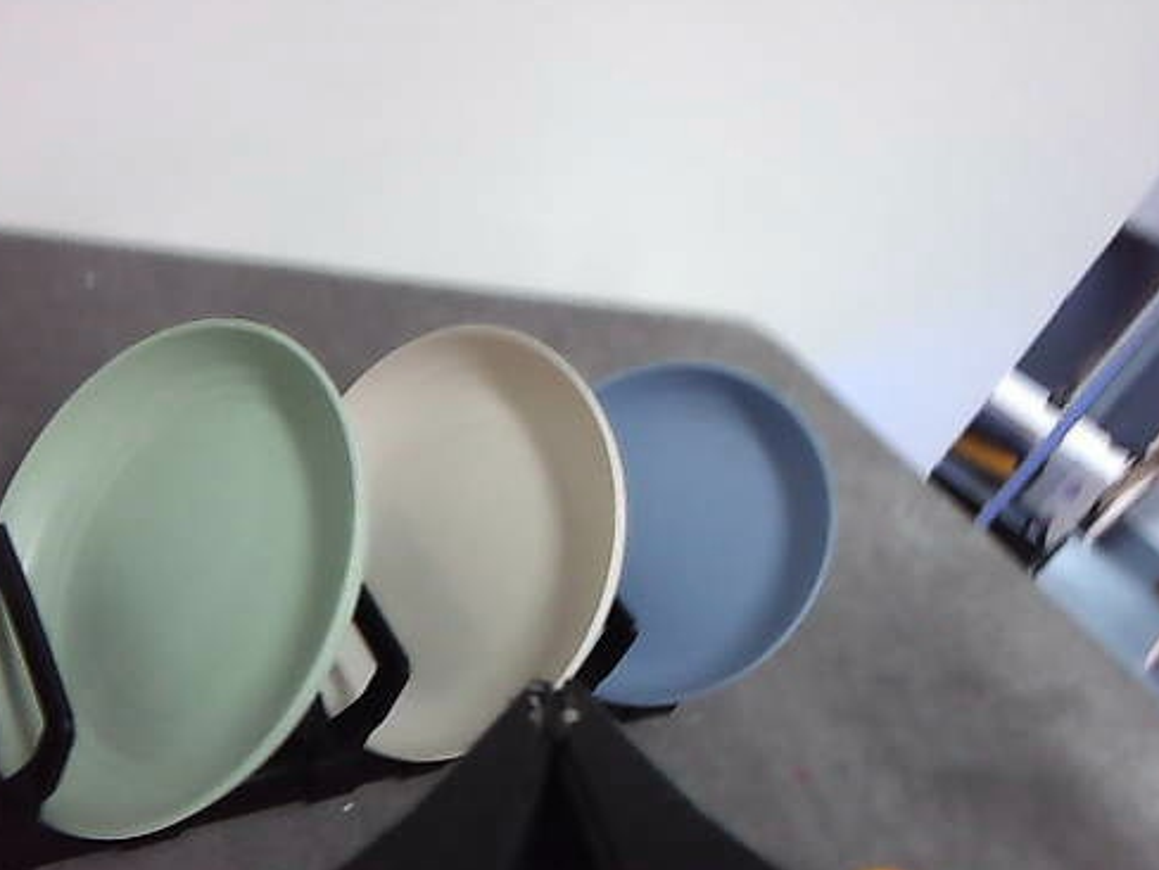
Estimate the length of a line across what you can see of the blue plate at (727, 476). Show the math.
Actual size ≈ 18.1 cm
Edge pixels: (716, 367), (716, 688)
Apparent size = 688 - 367 = 321 px
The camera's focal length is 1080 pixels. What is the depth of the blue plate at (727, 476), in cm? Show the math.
Depth = focal length × actual size / apparent size = 1080 × 18.1 / 321 = 60.9 cm
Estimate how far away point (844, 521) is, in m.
0.92
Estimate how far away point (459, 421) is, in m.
0.53
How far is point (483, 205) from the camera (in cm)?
91.7
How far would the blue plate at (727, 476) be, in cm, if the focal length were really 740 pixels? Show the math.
Depth = focal length × actual size / apparent size = 740 × 18.1 / 321 = 41.7 cm
